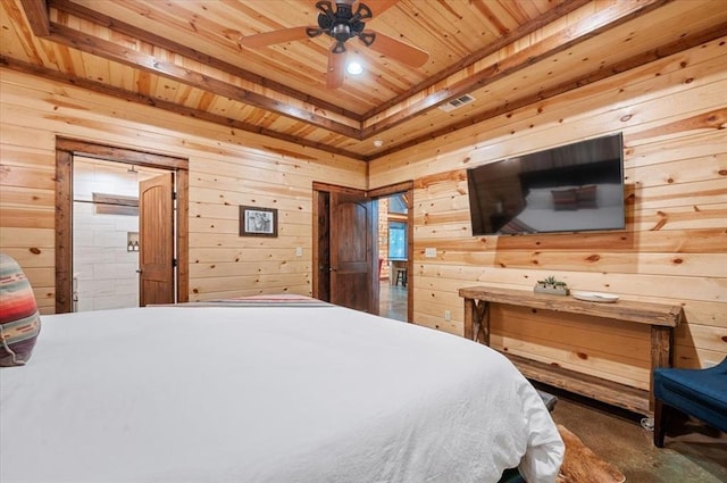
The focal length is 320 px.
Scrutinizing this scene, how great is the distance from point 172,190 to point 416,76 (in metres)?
2.69

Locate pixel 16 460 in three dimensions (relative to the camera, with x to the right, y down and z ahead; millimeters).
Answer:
(-610, 385, 557)

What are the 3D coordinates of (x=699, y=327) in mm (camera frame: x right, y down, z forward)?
(2264, 582, 2139)

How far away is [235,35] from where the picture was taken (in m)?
2.45

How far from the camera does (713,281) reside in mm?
2094

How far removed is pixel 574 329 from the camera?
8.93 feet

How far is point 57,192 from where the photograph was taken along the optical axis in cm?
261

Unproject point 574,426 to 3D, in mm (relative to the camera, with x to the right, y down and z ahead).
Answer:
(1452, 1276, 2186)

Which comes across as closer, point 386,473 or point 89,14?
point 386,473

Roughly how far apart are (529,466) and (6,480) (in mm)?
1342

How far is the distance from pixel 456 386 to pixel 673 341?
2.28 metres

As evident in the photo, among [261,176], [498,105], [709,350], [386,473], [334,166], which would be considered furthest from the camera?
[334,166]

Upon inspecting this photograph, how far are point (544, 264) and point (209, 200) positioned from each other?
3.38m

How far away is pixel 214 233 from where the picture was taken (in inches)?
133

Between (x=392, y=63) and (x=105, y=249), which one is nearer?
(x=392, y=63)

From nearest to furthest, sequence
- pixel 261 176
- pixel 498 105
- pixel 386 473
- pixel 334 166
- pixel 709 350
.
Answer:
pixel 386 473, pixel 709 350, pixel 498 105, pixel 261 176, pixel 334 166

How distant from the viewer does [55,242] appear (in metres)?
2.59

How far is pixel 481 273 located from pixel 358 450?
294 cm

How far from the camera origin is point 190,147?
327 cm

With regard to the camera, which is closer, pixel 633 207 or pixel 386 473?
pixel 386 473

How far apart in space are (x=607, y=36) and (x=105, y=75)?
3862 mm

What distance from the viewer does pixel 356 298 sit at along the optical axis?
4586mm

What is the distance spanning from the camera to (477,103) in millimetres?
3148
